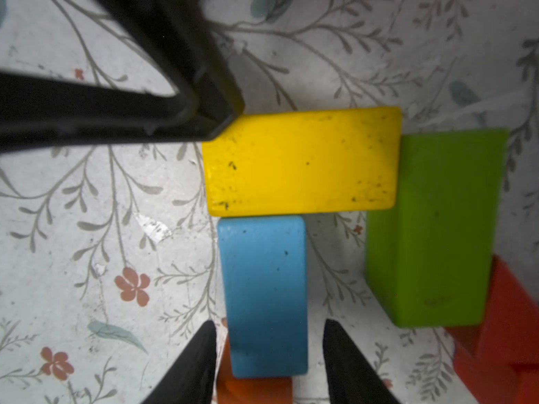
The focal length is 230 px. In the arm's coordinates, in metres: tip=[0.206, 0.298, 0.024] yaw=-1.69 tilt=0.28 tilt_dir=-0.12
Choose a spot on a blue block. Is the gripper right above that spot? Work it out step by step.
Blue block: pixel (262, 287)
Going straight down, the gripper lands at: (274, 335)
Gap right in the image ≈ -0.003 m
Gap up in the image ≈ 0.028 m
Image right, in the arm's axes = (cos(yaw), sin(yaw)) = (cos(-1.69), sin(-1.69)) = (-0.119, -0.993)
Image up, in the arm's axes = (-sin(yaw), cos(yaw)) = (0.993, -0.119)
Move = gap right × image right + gap up × image up = -0.003 × (-0.119, -0.993) + 0.028 × (0.993, -0.119) = (0.028, 0.000) m
New position = tip + move = (0.206, 0.298) + (0.028, 0.000) = (0.234, 0.298) m
Distance to move = √(0.028² + 0.000²) = 0.028 m
Lined up (within 0.02 m)? 0.028 ≥ 0.02, so no
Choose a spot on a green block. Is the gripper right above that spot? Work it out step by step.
Green block: pixel (436, 230)
Going straight down, the gripper lands at: (274, 335)
Gap right in the image ≈ 0.050 m
Gap up in the image ≈ 0.047 m
Image right, in the arm's axes = (cos(yaw), sin(yaw)) = (cos(-1.69), sin(-1.69)) = (-0.119, -0.993)
Image up, in the arm's axes = (-sin(yaw), cos(yaw)) = (0.993, -0.119)
Move = gap right × image right + gap up × image up = 0.050 × (-0.119, -0.993) + 0.047 × (0.993, -0.119) = (0.041, -0.055) m
New position = tip + move = (0.206, 0.298) + (0.041, -0.055) = (0.247, 0.243) m
Distance to move = √(0.041² + (-0.055)²) = 0.069 m
Lined up (within 0.02 m)? 0.069 ≥ 0.02, so no
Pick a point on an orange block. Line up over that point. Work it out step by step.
Orange block: pixel (253, 395)
Going straight down, the gripper lands at: (274, 335)
Gap right in the image ≈ -0.007 m
Gap up in the image ≈ -0.014 m
Image right, in the arm's axes = (cos(yaw), sin(yaw)) = (cos(-1.69), sin(-1.69)) = (-0.119, -0.993)
Image up, in the arm's axes = (-sin(yaw), cos(yaw)) = (0.993, -0.119)
Move = gap right × image right + gap up × image up = -0.007 × (-0.119, -0.993) + (-0.014) × (0.993, -0.119) = (-0.013, 0.009) m
New position = tip + move = (0.206, 0.298) + (-0.013, 0.009) = (0.193, 0.307) m
Distance to move = √((-0.013)² + 0.009²) = 0.016 m
Already lined up (within 0.02 m)? 0.016 < 0.02, so yes
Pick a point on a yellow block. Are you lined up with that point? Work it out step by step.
Yellow block: pixel (301, 161)
Going straight down, the gripper lands at: (274, 335)
Gap right in the image ≈ 0.008 m
Gap up in the image ≈ 0.066 m
Image right, in the arm's axes = (cos(yaw), sin(yaw)) = (cos(-1.69), sin(-1.69)) = (-0.119, -0.993)
Image up, in the arm's axes = (-sin(yaw), cos(yaw)) = (0.993, -0.119)
Move = gap right × image right + gap up × image up = 0.008 × (-0.119, -0.993) + 0.066 × (0.993, -0.119) = (0.065, -0.016) m
New position = tip + move = (0.206, 0.298) + (0.065, -0.016) = (0.271, 0.282) m
Distance to move = √(0.065² + (-0.016)²) = 0.067 m
Lined up (within 0.02 m)? 0.067 ≥ 0.02, so no
